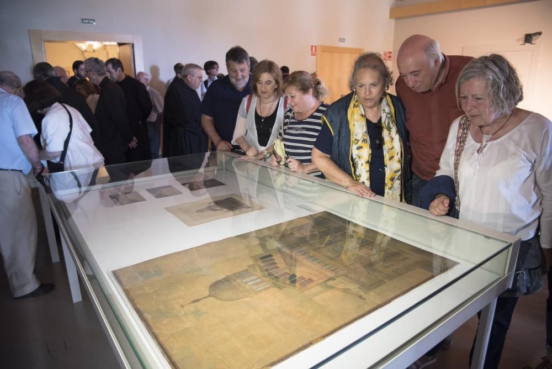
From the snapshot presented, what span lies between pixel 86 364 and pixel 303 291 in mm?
1688

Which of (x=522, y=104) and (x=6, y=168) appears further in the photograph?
(x=522, y=104)

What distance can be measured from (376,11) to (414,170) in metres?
8.46

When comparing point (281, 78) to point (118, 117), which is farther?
point (118, 117)

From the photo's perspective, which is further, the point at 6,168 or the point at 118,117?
the point at 118,117

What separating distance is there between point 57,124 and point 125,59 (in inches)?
155

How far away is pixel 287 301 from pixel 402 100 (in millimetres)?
1529

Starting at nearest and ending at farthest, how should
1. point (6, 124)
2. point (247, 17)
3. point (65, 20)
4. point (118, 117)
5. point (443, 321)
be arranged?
point (443, 321) < point (6, 124) < point (118, 117) < point (65, 20) < point (247, 17)

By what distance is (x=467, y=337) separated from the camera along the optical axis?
7.39 ft

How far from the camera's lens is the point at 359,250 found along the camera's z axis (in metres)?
1.27

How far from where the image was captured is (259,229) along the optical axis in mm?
1465

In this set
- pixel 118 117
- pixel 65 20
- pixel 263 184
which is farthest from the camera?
pixel 65 20

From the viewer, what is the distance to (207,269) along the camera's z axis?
1.16m

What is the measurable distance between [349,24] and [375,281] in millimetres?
8866

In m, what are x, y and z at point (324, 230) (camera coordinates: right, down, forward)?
(0.18, 0.18, 1.44)

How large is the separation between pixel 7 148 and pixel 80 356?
1.46 metres

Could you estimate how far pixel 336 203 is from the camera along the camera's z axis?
1704 mm

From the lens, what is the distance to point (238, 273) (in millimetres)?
1134

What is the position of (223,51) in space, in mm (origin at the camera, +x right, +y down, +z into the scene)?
(-964, -2437, 6879)

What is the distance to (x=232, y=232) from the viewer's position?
146 cm

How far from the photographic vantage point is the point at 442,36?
8.73 m

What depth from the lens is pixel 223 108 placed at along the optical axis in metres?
3.34

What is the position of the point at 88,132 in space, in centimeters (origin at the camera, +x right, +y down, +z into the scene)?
(-148, -41, 296)
